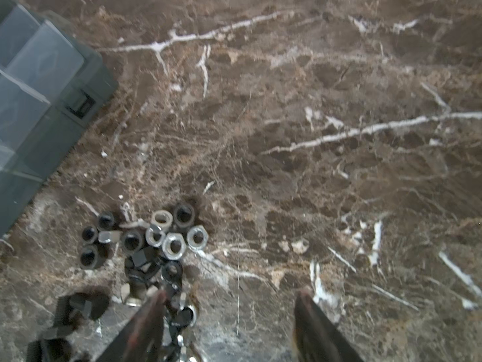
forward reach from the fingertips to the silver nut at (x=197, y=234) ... 4.8 inches
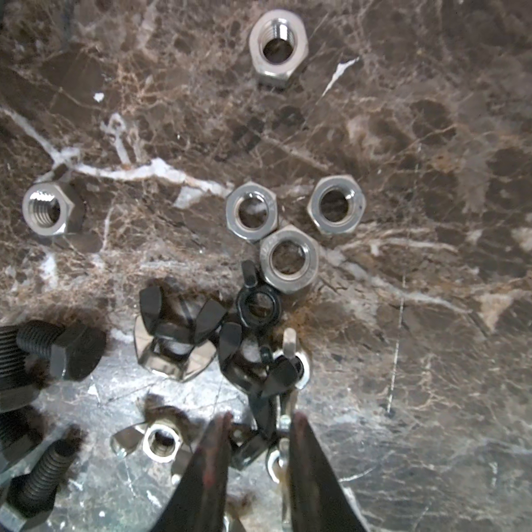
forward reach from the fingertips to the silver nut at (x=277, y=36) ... 3.1 inches
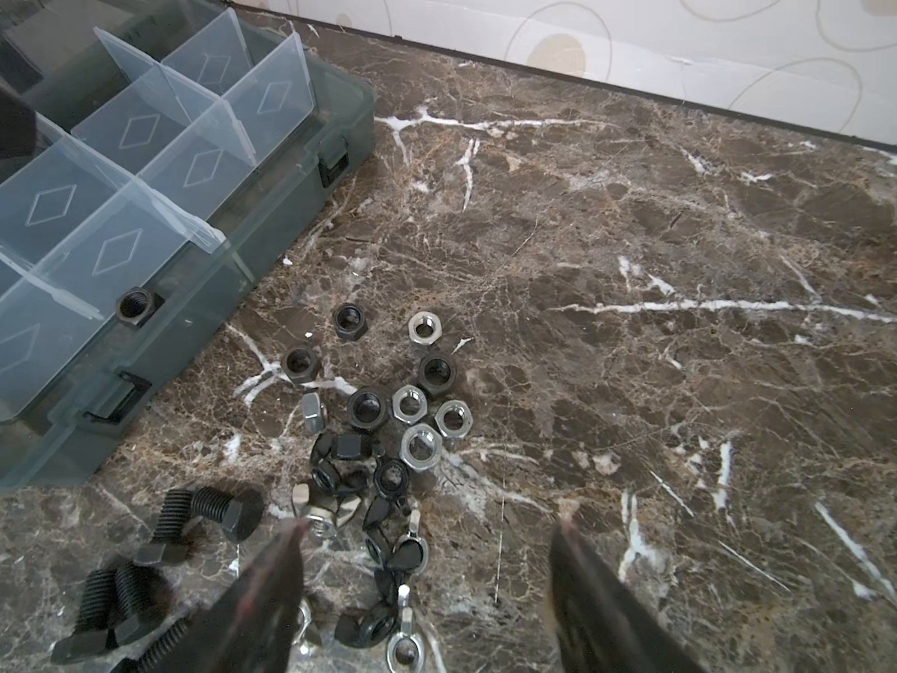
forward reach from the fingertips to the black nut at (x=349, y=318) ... 6.7 inches
